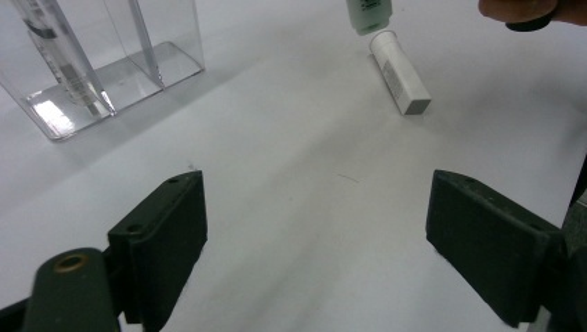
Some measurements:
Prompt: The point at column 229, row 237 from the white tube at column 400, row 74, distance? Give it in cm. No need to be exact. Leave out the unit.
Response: 19

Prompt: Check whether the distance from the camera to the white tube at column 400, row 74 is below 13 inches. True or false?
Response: True

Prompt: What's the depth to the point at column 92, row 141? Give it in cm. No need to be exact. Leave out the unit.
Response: 21

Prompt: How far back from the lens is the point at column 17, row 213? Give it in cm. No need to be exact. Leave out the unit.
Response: 17

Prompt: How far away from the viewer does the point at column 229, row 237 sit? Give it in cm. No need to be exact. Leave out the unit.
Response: 18

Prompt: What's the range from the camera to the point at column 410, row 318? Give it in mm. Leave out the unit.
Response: 158

